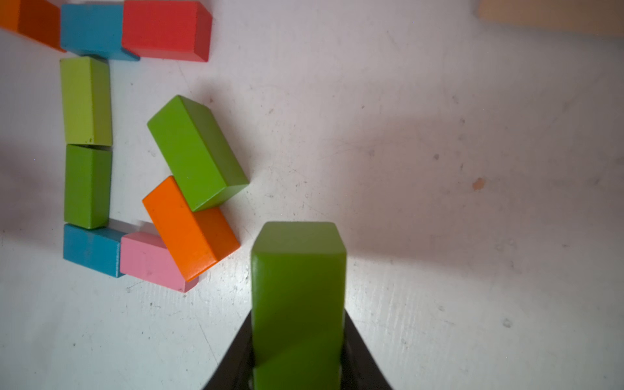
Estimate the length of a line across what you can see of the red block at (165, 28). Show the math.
True size ≈ 6.2 cm
Edges: (123, 26), (210, 32)
Size in the image = √((210 - 123)² + (32 - 26)²) = 87 px
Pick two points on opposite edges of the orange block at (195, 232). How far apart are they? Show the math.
True size ≈ 5.9 cm
Edges: (165, 179), (213, 264)
Size in the image = √((213 - 165)² + (264 - 179)²) = 98 px
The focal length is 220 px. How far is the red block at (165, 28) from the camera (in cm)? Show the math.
Distance from the camera = focal length × true size / size in the image = 220 × 6.2 / 87 = 15.7 cm
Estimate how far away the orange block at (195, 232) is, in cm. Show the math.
Distance from the camera = focal length × true size / size in the image = 220 × 5.9 / 98 = 13.2 cm
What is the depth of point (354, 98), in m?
0.134
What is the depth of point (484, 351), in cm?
13.1
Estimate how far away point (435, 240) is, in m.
0.132
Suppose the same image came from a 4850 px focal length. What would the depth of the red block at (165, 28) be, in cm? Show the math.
Distance from the camera = focal length × true size / size in the image = 4850 × 6.2 / 87 = 345.6 cm
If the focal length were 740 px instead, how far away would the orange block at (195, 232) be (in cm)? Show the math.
Distance from the camera = focal length × true size / size in the image = 740 × 5.9 / 98 = 44.6 cm
